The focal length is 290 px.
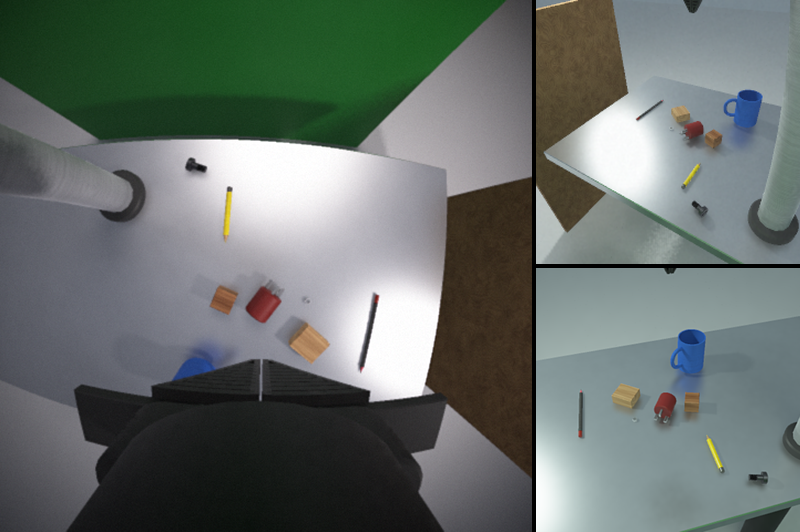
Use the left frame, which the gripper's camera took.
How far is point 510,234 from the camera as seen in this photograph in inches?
18.14

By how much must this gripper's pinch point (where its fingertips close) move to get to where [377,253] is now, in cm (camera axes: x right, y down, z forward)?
(19.1, -7.2, 33.2)

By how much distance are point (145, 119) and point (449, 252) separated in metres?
1.062

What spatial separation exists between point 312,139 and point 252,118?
0.280m

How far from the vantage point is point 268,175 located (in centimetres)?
45.6

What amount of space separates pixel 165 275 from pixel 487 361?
0.698 meters

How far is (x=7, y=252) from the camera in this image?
45.5 centimetres

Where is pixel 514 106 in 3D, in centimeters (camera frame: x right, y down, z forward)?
(142.7, -91.2, 104.4)

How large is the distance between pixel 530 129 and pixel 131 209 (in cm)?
200.1

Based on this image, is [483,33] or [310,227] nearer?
[310,227]

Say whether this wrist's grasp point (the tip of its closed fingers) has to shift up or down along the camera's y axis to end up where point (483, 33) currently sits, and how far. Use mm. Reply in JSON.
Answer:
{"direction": "up", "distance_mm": 1487}

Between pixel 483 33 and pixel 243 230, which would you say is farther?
pixel 483 33

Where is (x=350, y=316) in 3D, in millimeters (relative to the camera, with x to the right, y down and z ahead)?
(144, 86, 474)

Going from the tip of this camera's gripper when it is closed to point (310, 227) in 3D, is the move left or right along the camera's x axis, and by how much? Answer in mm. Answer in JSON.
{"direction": "right", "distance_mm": 75}

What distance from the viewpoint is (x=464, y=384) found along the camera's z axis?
1.852 ft

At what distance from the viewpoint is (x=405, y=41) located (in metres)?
0.398

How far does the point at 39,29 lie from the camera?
31.4 cm

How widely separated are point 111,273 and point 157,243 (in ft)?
0.340

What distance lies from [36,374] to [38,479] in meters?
1.749

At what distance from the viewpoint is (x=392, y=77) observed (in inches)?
21.12

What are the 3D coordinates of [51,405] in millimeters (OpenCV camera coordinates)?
(-1136, 743, 1114)

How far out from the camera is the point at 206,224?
1.509 feet

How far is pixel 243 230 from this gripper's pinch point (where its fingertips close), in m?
0.345

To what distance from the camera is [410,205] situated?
0.463 m
